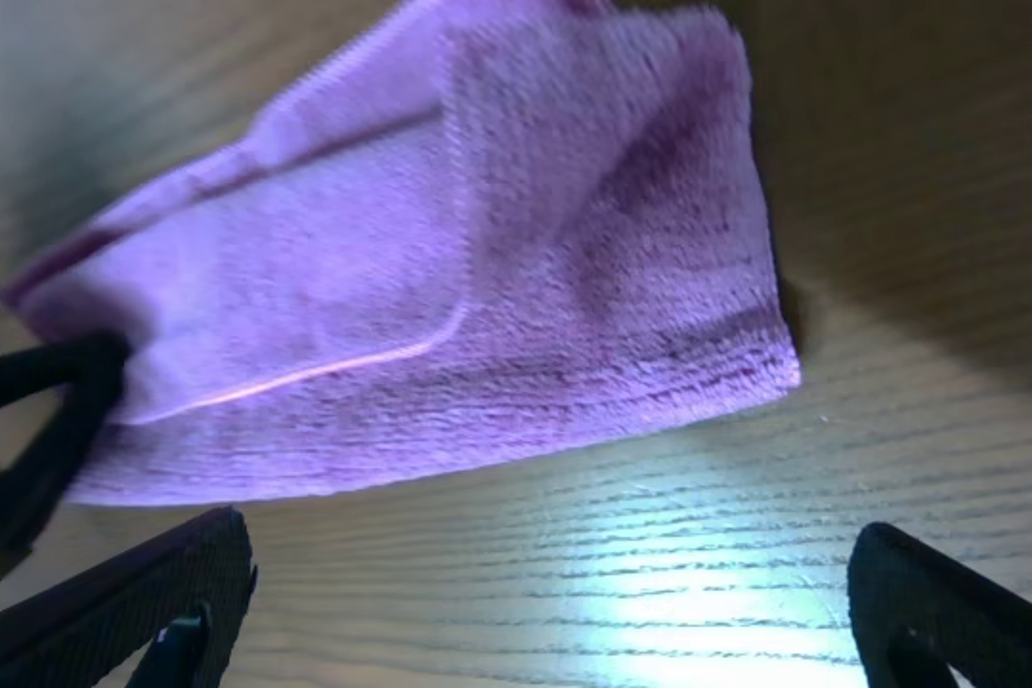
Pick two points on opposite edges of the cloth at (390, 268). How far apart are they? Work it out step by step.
Actual size ≈ 13.3 cm
Opposite edges: (350, 46), (428, 474)
Size in the image = sqrt((428 - 350)^2 + (474 - 46)^2) = 435 px
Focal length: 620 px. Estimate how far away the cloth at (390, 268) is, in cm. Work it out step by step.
Depth = focal length * actual size / size in the image = 620 * 13.3 / 435 = 19.0 cm
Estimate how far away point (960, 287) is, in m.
0.13
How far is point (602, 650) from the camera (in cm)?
17.9
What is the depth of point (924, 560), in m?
0.08
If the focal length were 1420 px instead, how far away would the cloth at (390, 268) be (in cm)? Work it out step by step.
Depth = focal length * actual size / size in the image = 1420 * 13.3 / 435 = 43.4 cm
